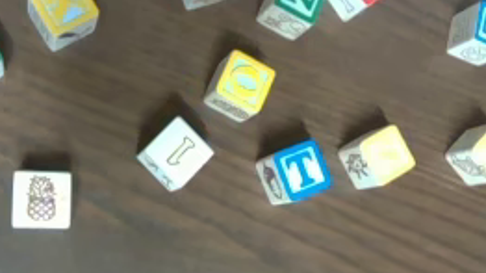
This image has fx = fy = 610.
> Suppose the planner mirrors the frame horizontally. Which side, right or left, holds the block at <63, 12>?
right
> Should the camera pan left to bring the block at <63, 12> to the centre of the shot?
yes
